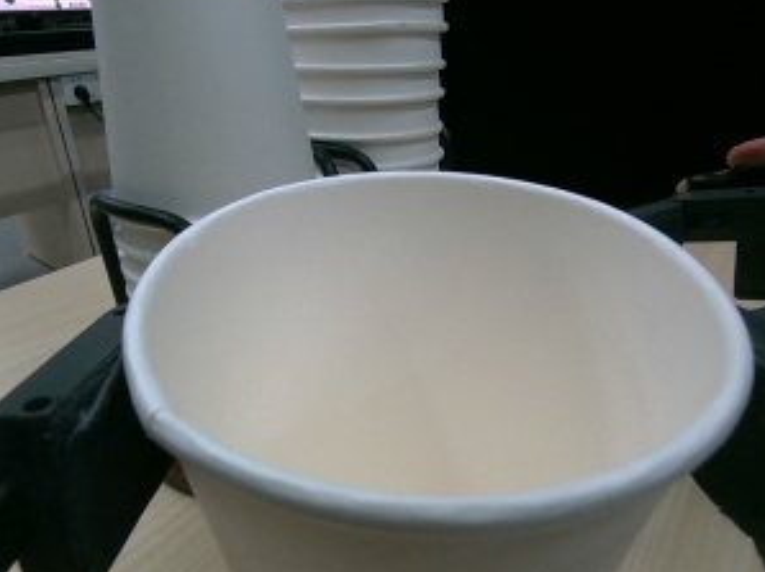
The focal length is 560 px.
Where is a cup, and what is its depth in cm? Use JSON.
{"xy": [435, 380], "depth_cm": 11.5}
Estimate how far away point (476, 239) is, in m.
0.10
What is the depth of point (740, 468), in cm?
7.1
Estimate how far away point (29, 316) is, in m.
0.38
